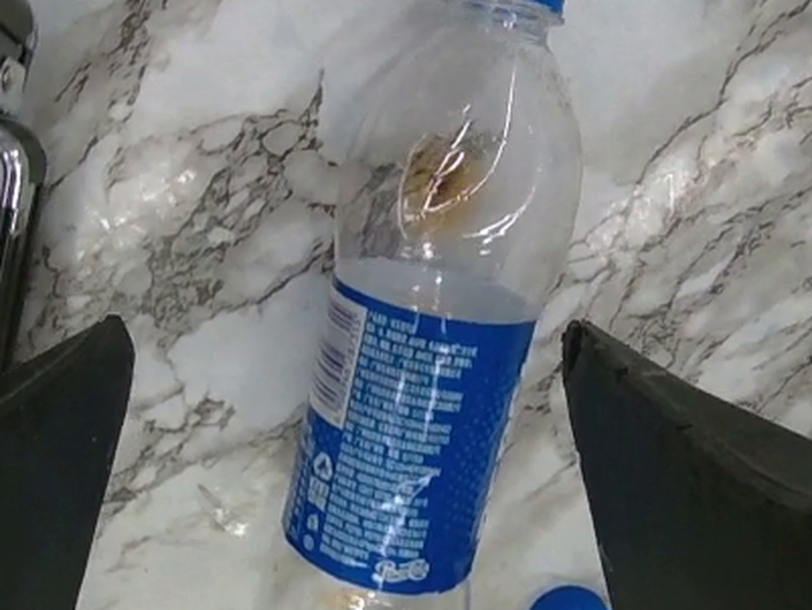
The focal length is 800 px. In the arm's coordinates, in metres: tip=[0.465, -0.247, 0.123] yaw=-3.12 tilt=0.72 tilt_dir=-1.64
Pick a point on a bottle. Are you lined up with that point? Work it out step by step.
Bottle: at (426, 355)
Where the gripper would land if it went straight down: (338, 279)
Offset right in the picture ≈ 0.021 m
Offset up in the picture ≈ -0.015 m
Picture right, in the arm's axes = (cos(yaw), sin(yaw)) = (cos(-3.12), sin(-3.12)) = (-1.000, -0.022)
Picture up, in the arm's axes = (-sin(yaw), cos(yaw)) = (0.022, -1.000)
Move = offset right * picture right + offset up * picture up = 0.021 * (-1.000, -0.022) + (-0.015) * (0.022, -1.000) = (-0.021, 0.015) m
New position = tip + move = (0.465, -0.247) + (-0.021, 0.015) = (0.444, -0.232) m
Length of the move = sqrt((-0.021)^2 + 0.015^2) = 0.026 m
Lined up (within 0.02 m)? 0.026 >= 0.02, so no
